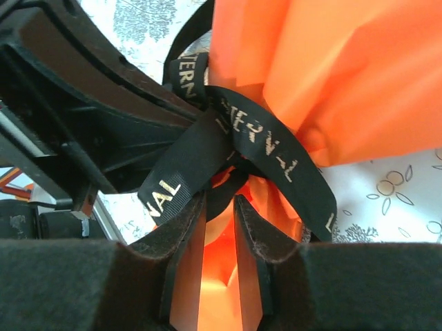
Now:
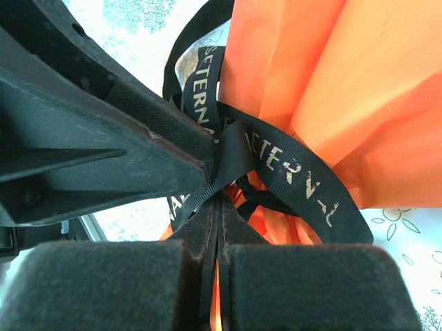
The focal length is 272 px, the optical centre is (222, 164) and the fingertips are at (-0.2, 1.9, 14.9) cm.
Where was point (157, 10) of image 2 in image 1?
[161, 19]
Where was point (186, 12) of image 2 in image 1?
[186, 18]
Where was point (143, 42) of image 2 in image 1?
[150, 50]
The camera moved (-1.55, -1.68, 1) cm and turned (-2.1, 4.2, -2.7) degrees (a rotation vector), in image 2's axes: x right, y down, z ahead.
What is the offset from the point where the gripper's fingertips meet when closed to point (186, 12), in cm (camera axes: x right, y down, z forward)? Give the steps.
In image 1: (186, 18)
Lens distortion: small
Without the rotation = (186, 18) rotated by (2.1, -4.2, 2.7) degrees = (172, 1)
Disparity in x = 172 − 186 = -14 px
Pixels from centre = 172 − 222 = -50 px
Depth = (focal length × move right − pixels from centre × move ahead) / disparity = (272 × (-1.55) − (-50) × 1) / (-14) = (-421.6 − (-50)) / (-14) = -371.6 / (-14) = 26.5 cm
Right of the camera ≈ -3.6 cm
Down from the camera ≈ -15.0 cm
From the fingertips = (right, down, depth) − fingertips = (-3.6, -15.0, 26.5) − (-0.2, 1.9, 14.9) = (-3.4, -16.9, 11.6) cm
Is that point where the fingertips would close? no
